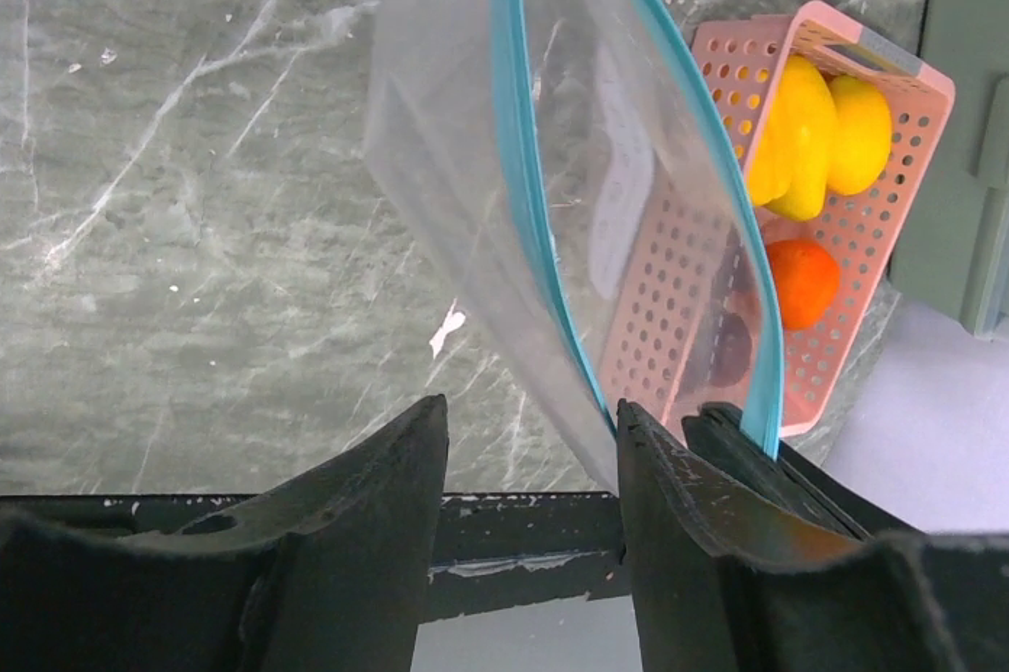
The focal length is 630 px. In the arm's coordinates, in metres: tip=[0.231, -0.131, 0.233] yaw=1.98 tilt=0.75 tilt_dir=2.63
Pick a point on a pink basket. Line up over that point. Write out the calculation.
Pink basket: pixel (744, 49)
Where the gripper would land: (280, 206)
Gap right in the image: about 0.261 m
Gap up in the image: about 0.071 m
Image right, in the arm's axes = (cos(yaw), sin(yaw)) = (cos(1.98), sin(1.98)) = (-0.398, 0.917)
Image up, in the arm's axes = (-sin(yaw), cos(yaw)) = (-0.917, -0.398)
Move = gap right * image right + gap up * image up = 0.261 * (-0.398, 0.917) + 0.071 * (-0.917, -0.398) = (-0.169, 0.211) m
Target = tip + move = (0.231, -0.131) + (-0.169, 0.211) = (0.062, 0.080) m
Length of the move = sqrt((-0.169)^2 + 0.211^2) = 0.270 m
Lined up to begin with (within 0.02 m)? 0.270 >= 0.02, so no
